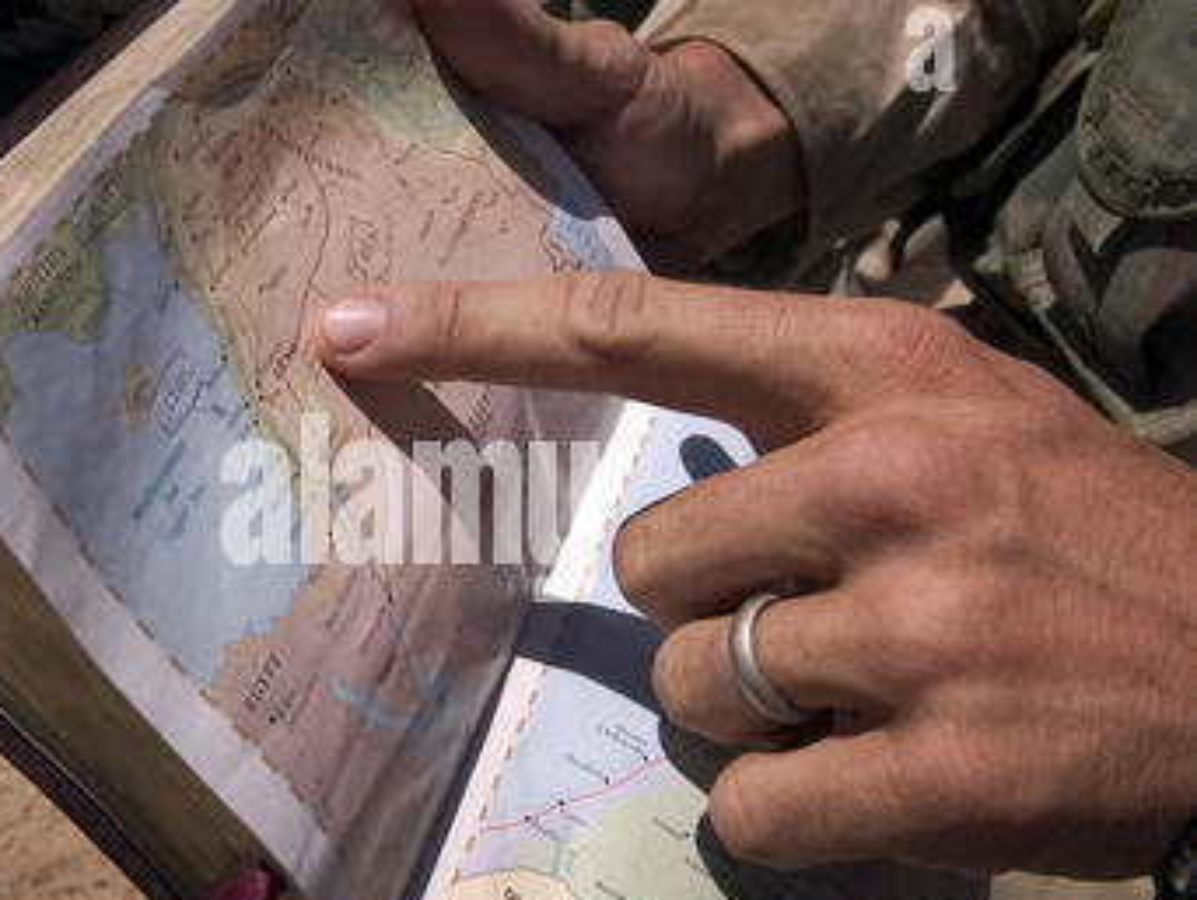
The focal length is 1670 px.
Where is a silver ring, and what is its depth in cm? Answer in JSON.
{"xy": [754, 674], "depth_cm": 28.5}
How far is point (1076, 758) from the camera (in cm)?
27.5
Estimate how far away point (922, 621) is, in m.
0.27
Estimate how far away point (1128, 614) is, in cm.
28.4
